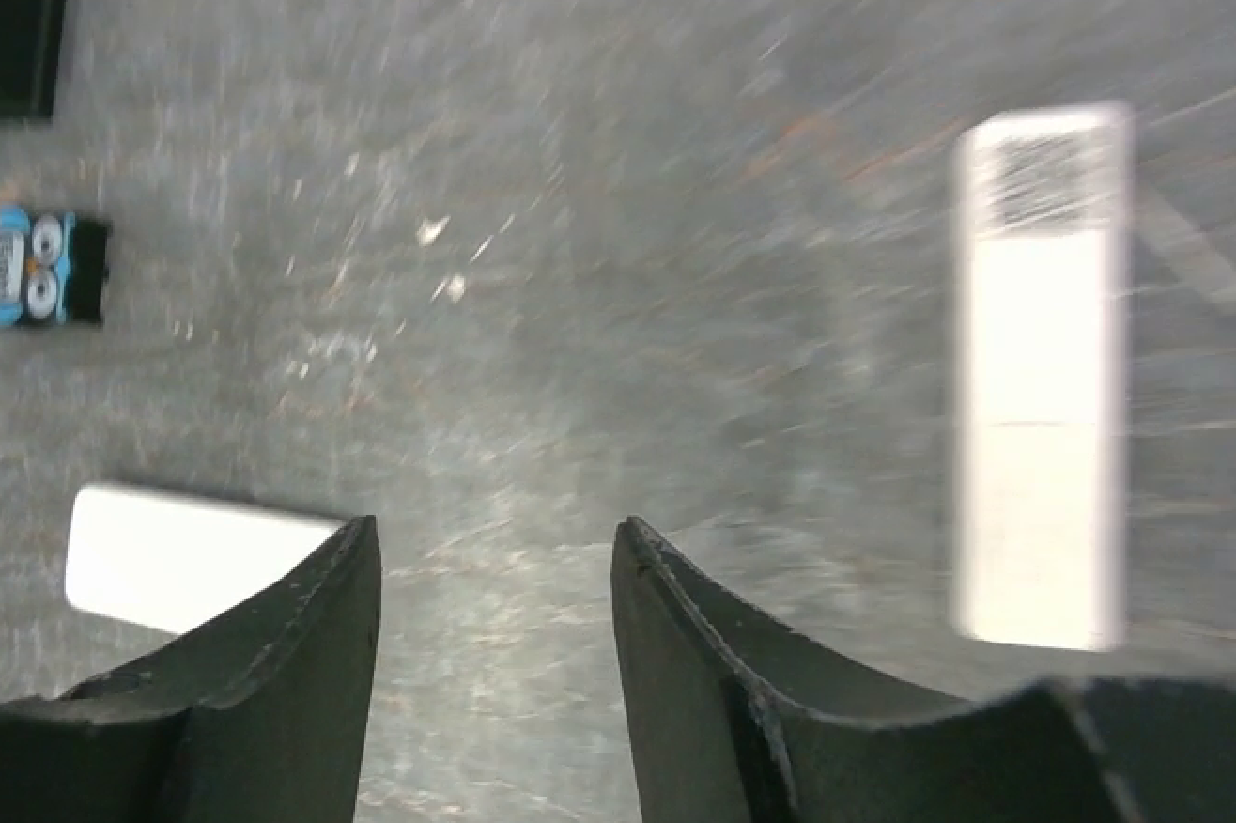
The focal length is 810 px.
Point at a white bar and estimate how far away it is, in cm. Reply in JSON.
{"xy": [1043, 203], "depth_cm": 22.4}
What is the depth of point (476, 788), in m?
0.296
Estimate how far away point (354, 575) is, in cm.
11.8
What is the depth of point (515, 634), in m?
0.293
